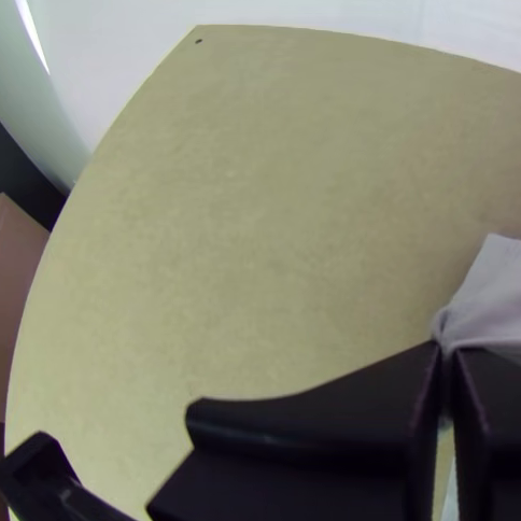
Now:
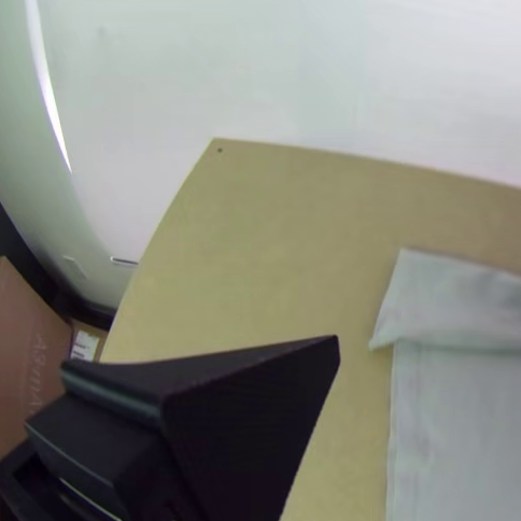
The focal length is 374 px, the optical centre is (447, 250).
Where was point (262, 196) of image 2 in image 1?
[239, 109]
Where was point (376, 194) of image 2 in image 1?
[451, 111]
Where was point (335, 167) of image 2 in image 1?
[379, 59]
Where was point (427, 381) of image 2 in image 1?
hidden
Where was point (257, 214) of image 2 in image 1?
[223, 144]
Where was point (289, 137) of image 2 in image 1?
[306, 12]
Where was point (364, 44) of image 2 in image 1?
out of view
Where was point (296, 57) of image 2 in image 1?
out of view
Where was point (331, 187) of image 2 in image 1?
[366, 94]
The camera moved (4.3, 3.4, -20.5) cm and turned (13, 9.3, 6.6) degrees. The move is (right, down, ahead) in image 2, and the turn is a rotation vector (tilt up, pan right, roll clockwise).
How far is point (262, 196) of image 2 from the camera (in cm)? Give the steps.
In image 1: (239, 109)
Lens distortion: too large to triangulate
Depth ≈ 39.3 cm
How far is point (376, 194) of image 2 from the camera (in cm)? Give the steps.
In image 1: (451, 111)
Lens distortion: too large to triangulate
Depth ≈ 43.9 cm
